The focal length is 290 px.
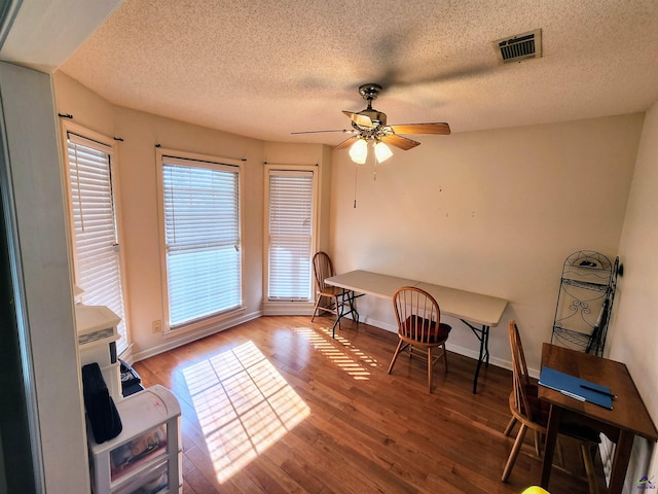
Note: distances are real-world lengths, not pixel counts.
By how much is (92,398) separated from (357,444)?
1598 millimetres

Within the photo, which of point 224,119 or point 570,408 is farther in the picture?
point 224,119

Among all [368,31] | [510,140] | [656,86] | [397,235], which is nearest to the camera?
[368,31]

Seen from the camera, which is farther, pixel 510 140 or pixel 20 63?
pixel 510 140

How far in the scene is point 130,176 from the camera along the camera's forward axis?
2670mm

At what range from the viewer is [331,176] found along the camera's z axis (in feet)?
13.4

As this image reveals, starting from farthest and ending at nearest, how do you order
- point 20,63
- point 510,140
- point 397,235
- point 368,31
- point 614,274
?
point 397,235 → point 510,140 → point 614,274 → point 368,31 → point 20,63

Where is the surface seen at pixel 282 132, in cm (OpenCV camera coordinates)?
(-53, -129, 327)

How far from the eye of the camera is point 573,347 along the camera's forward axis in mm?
2594

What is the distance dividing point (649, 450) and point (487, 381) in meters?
1.53

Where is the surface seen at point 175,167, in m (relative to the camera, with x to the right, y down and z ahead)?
(-1.59, -0.82, 3.00)

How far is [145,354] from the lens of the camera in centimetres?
296

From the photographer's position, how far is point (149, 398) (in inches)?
55.3

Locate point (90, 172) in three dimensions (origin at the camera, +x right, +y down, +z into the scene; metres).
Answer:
(-1.85, -0.58, 2.25)

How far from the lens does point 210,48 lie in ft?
5.05

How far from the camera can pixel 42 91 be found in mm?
882

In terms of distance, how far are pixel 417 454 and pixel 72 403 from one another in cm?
193

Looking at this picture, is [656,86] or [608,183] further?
[608,183]

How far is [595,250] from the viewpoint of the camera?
97.7 inches

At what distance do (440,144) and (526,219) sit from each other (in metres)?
1.16

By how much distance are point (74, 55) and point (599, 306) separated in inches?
164

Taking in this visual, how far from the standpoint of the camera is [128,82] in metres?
2.02

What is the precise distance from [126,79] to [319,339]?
117 inches
